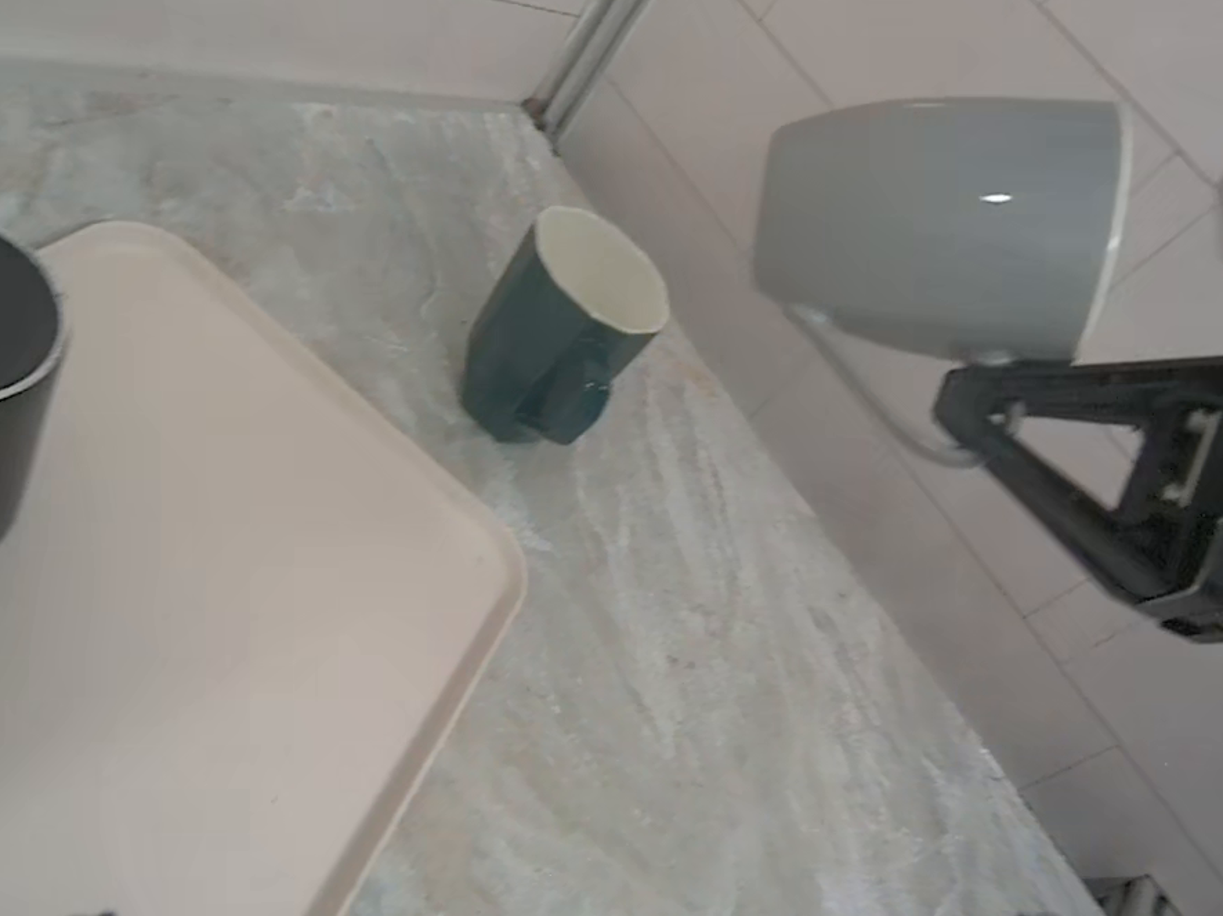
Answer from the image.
Suppose the lens is sharp at the distance of the grey mug at column 944, row 225. Is the dark green mug at column 557, row 340 blurry from being in front of the focus or behind the focus?
Options: in front of the focus | behind the focus
Answer:
behind the focus
Tap the grey mug at column 944, row 225 on its side farthest from the dark green mug at column 557, row 340. Does it scoot right or left as the camera sees it?
Options: right | left
Answer:
left
Splitting the image down the middle, would the right piece hold more or less of the grey mug at column 944, row 225 than the left piece?
Options: less | more
Answer:
more
